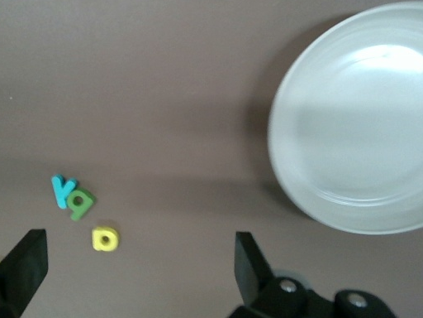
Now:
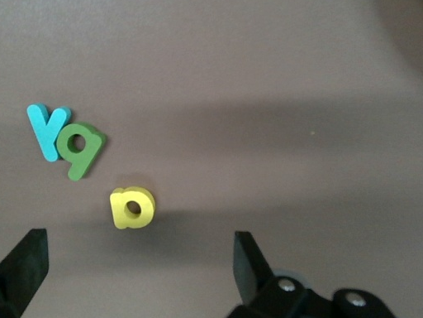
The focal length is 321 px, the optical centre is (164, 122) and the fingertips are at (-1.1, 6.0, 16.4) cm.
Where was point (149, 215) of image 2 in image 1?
[115, 245]
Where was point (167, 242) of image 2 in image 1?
[124, 261]
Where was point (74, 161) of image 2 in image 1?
[75, 210]
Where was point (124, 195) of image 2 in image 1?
[101, 233]
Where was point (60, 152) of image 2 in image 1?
[68, 204]
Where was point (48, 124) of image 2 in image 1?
[63, 188]
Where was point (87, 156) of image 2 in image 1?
[83, 208]
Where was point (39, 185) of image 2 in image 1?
[52, 220]
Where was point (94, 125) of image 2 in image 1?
[89, 191]
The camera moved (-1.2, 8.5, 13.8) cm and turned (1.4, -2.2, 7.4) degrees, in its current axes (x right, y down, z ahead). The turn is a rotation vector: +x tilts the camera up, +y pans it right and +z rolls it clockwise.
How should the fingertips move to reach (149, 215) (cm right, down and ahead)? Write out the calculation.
Same point in image 1: (115, 245)
Lens distortion: small
With the camera's turn undone = (115, 245) rotated by (-1.4, 2.2, -7.4) degrees = (144, 258)
Shift in y = 258 − 215 = 43 px
Pixels from centre = 258 − 122 = 136 px
Depth = (focal length × move down − pixels from centre × move ahead) ÷ shift = (321 × 8.5 − 136 × 13.8) ÷ 43 = (2728.5 − 1876.8) ÷ 43 = 851.7 ÷ 43 = 19.8 cm
Right of the camera = (x − centre x) × depth ÷ focal length = (149 − 164) × 19.8 ÷ 321 = -0.9 cm
Down from the camera = (y − centre y) × depth ÷ focal length = (215 − 122) × 19.8 ÷ 321 = 5.7 cm
From the fingertips = (right, down, depth) − fingertips = (-0.9, 5.7, 19.8) − (-1.1, 6.0, 16.4) = (0.2, -0.3, 3.4) cm
Between the fingers? no
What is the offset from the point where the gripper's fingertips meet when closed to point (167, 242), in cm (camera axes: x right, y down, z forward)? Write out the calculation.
Same point in image 1: (124, 261)
Lens distortion: small
With the camera's turn undone = (124, 261) rotated by (-1.4, 2.2, -7.4) degrees = (155, 273)
Shift in y = 273 − 242 = 31 px
Pixels from centre = 273 − 122 = 151 px
Depth = (focal length × move down − pixels from centre × move ahead) ÷ shift = (321 × 8.5 − 151 × 13.8) ÷ 31 = (2728.5 − 2083.8) ÷ 31 = 644.7 ÷ 31 = 20.8 cm
Right of the camera = (x − centre x) × depth ÷ focal length = (167 − 164) × 20.8 ÷ 321 = 0.2 cm
Down from the camera = (y − centre y) × depth ÷ focal length = (242 − 122) × 20.8 ÷ 321 = 7.8 cm
From the fingertips = (right, down, depth) − fingertips = (0.2, 7.8, 20.8) − (-1.1, 6.0, 16.4) = (1.3, 1.8, 4.4) cm
Between the fingers? no
